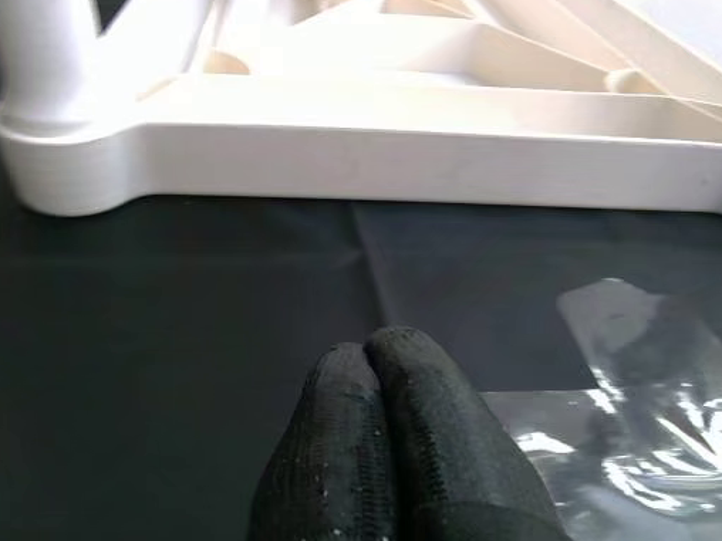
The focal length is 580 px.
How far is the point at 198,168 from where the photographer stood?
272 mm

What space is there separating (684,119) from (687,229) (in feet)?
0.208

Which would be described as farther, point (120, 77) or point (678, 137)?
point (678, 137)

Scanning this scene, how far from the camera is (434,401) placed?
0.232 feet

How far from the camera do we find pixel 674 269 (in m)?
0.288

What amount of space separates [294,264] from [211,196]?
0.063 metres

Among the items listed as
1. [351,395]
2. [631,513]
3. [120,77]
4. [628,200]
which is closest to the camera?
[351,395]

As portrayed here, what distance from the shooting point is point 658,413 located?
22.3 centimetres

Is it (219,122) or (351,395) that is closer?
(351,395)

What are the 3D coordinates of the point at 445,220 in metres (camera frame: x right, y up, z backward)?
(0.042, 0.025, -0.297)

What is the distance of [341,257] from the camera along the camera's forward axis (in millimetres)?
271

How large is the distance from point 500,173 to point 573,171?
0.037 meters

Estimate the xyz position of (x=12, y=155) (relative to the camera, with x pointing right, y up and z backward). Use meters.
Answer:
(-0.146, 0.048, -0.237)

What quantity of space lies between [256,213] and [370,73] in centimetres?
16.2

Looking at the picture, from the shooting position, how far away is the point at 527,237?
0.295 meters

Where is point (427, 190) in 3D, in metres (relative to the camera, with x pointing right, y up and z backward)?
(0.033, 0.040, -0.294)

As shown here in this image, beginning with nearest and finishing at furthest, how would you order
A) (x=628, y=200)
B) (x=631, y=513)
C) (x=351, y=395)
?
(x=351, y=395) < (x=631, y=513) < (x=628, y=200)

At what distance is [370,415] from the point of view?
72mm

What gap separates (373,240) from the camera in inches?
10.92

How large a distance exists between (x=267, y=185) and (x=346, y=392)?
22.0cm

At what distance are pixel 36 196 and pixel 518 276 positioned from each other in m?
0.220

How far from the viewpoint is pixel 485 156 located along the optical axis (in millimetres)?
285

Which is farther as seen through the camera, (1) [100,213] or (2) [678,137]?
(2) [678,137]
